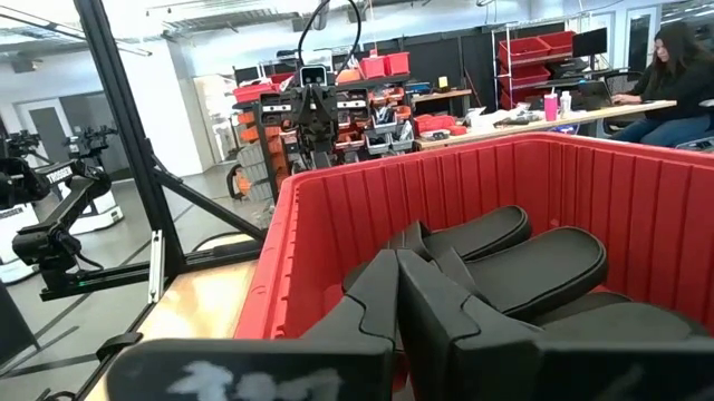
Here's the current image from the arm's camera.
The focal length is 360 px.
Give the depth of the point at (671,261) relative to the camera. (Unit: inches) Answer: It's roughly 15.2 in from the lens.
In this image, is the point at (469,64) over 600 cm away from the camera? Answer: No
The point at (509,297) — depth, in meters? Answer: Maybe 0.349 m.
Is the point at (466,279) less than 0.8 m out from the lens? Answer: Yes
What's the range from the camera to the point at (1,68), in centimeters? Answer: It's 429.8 cm away.
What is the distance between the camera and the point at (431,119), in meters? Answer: Around 2.604 m.
